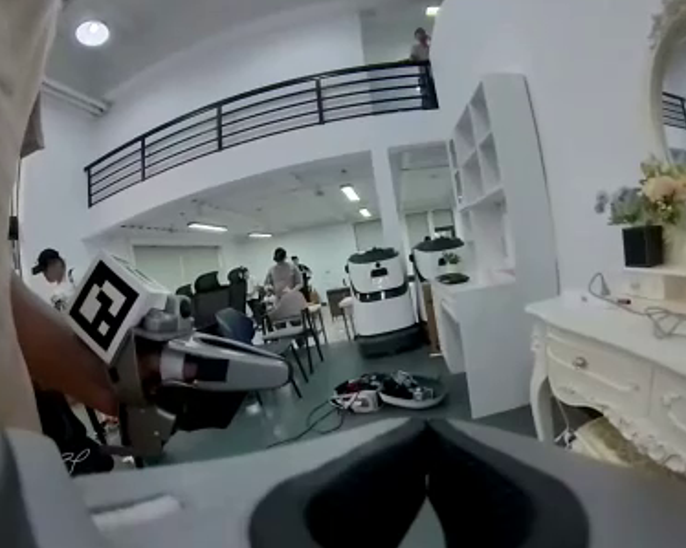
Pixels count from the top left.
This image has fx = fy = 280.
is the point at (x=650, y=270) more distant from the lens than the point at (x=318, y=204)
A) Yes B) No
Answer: B) No
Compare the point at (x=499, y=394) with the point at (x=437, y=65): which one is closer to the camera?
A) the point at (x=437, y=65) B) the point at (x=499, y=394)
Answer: B) the point at (x=499, y=394)
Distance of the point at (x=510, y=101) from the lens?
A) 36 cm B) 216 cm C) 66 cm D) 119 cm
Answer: D) 119 cm
